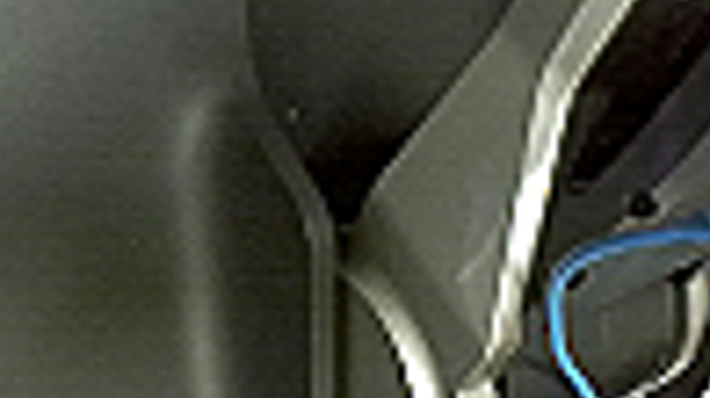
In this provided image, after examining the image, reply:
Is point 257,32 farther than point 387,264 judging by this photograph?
Yes

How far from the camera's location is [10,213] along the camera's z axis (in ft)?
0.697

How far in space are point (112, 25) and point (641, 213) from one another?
0.573 feet

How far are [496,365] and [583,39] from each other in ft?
0.337

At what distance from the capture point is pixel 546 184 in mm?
191

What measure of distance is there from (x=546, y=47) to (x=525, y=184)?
0.039 metres

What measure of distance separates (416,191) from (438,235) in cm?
1.7

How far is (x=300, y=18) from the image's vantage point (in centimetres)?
29.6

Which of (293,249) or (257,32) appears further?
(257,32)

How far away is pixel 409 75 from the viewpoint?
331 mm

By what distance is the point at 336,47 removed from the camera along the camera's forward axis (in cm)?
30.7

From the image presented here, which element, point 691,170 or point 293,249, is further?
point 293,249

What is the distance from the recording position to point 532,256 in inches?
7.74

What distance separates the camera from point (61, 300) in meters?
0.223

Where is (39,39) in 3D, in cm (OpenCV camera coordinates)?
(-9.5, -4.7, 21.3)

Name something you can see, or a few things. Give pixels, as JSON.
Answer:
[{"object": "blue cable", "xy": [561, 314]}]

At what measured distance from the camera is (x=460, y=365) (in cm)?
20.9

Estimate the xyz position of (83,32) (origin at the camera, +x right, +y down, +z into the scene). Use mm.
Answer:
(-84, -51, 220)
